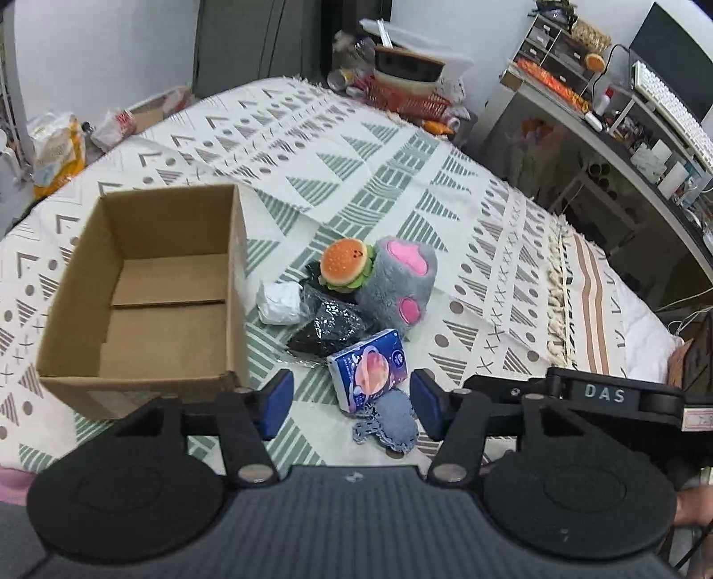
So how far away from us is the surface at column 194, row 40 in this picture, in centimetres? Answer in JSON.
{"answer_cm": 110.7}
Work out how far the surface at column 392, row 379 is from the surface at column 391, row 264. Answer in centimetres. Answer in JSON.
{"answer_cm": 10.2}
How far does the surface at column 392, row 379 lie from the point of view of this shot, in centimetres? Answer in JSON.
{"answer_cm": 28.6}
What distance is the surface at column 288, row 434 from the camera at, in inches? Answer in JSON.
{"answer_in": 10.0}
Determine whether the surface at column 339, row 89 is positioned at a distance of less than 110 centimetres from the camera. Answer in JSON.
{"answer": true}
